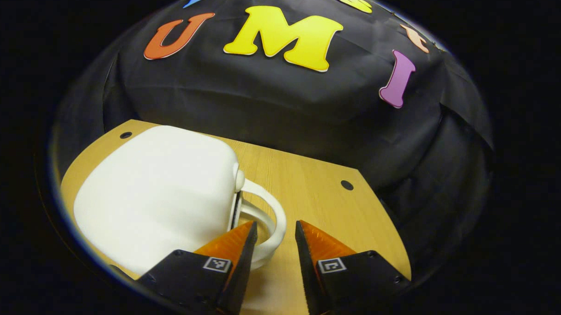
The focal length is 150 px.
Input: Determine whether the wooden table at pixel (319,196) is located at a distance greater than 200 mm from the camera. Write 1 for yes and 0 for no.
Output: 1
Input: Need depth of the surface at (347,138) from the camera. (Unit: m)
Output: Approx. 0.552 m
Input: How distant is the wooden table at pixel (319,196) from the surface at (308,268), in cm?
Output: Approx. 35.5 cm
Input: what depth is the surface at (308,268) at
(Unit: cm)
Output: Approx. 7.0 cm
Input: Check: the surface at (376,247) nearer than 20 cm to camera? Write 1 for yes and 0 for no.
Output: 0
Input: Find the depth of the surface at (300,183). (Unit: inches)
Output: Approx. 17.4 in
